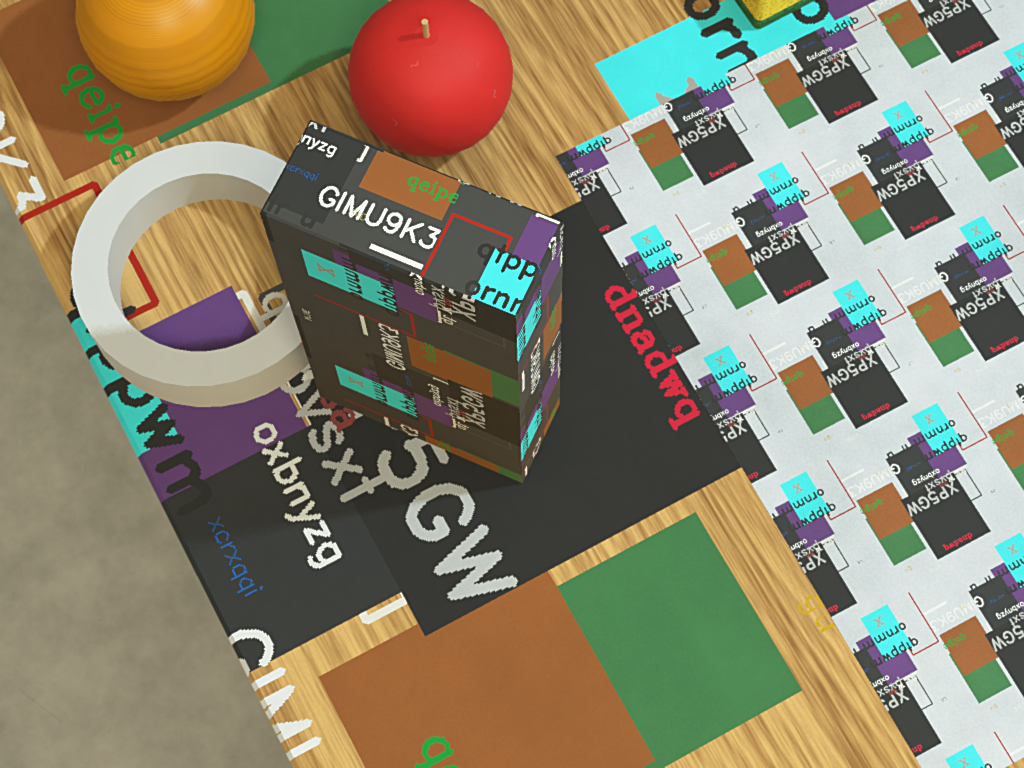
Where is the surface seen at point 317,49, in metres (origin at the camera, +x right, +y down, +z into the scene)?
(-0.082, -0.141, 0.811)

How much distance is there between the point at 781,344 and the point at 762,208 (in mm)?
60

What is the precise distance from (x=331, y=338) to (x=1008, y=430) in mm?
268

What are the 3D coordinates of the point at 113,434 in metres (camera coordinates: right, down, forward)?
(-0.364, 0.046, 1.755)

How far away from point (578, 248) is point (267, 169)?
5.06 inches

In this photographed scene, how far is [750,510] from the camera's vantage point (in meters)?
0.739

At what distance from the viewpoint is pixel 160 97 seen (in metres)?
0.775

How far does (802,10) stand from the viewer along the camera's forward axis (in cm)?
81.3

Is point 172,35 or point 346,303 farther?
point 172,35

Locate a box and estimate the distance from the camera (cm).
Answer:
(421, 297), 60.2 cm

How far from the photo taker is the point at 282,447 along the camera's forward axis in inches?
29.55

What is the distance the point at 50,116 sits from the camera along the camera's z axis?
0.802 metres

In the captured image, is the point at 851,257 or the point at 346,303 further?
the point at 851,257

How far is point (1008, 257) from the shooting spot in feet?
2.535

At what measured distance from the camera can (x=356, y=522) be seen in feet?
2.427

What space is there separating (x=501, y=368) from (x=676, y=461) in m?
0.138

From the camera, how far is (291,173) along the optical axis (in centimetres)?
60.1

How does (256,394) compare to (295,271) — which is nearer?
(295,271)
